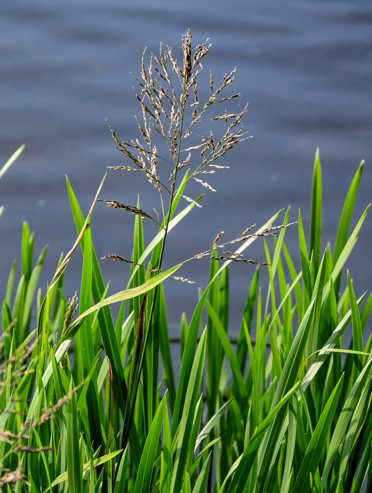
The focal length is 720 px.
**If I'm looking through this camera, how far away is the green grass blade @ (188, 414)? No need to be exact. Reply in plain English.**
The green grass blade @ (188, 414) sits about 1026 millimetres away.

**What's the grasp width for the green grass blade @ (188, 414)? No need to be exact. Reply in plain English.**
Best guess: 15 millimetres.

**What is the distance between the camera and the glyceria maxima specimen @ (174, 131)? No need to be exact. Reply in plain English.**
I'd estimate 882 millimetres.

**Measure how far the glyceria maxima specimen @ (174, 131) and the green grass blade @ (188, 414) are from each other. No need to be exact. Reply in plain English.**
Approximately 404 millimetres.

